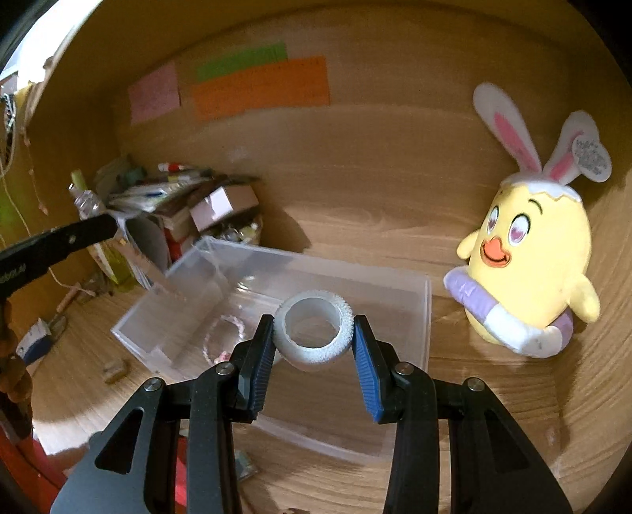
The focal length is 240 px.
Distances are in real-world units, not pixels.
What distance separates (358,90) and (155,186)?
0.297m

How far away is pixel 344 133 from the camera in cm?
26.3

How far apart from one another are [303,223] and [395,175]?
5.94 inches

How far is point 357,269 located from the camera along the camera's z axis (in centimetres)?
22.2

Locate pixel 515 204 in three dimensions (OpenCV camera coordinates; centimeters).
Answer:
(18.3, -5.3, 15.8)

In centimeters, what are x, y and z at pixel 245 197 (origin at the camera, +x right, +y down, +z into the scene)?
(-9.3, -9.1, 32.7)

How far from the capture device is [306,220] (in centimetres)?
35.4

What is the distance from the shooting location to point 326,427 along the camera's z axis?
6.83 inches

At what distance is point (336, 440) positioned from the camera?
0.535 feet

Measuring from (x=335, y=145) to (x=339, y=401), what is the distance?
0.281m

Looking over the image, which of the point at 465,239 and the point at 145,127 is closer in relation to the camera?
the point at 465,239

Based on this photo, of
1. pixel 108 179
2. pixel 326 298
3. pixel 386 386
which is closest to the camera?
pixel 386 386

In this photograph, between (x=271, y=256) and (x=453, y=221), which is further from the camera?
(x=453, y=221)

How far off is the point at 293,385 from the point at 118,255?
33.7 cm

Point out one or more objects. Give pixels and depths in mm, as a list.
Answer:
- wooden desk (356, 214): 324 mm

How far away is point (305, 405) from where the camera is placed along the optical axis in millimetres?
192

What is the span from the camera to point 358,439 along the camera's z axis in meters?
0.162

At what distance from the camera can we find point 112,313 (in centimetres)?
28.9
